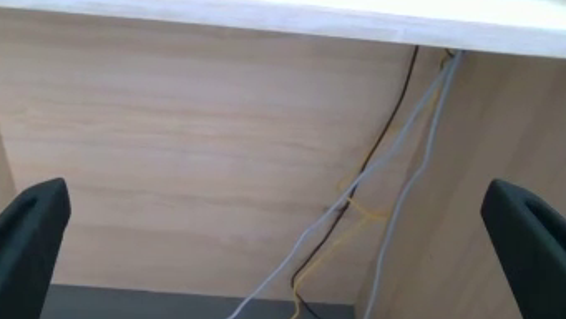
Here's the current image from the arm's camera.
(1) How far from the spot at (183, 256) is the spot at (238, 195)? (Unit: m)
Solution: 0.220 metres
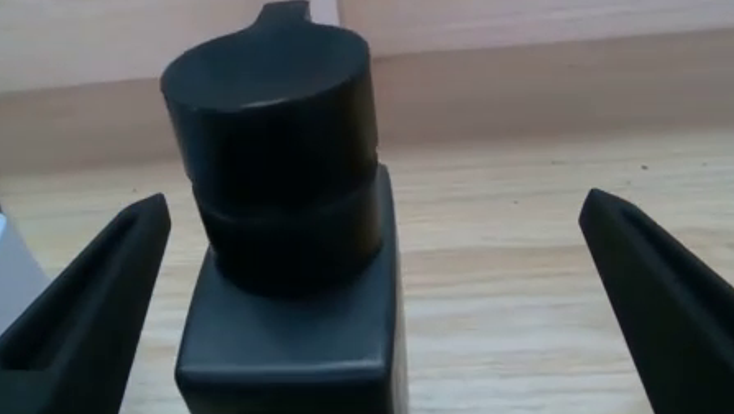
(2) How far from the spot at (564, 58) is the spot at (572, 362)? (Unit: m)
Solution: 0.249 metres
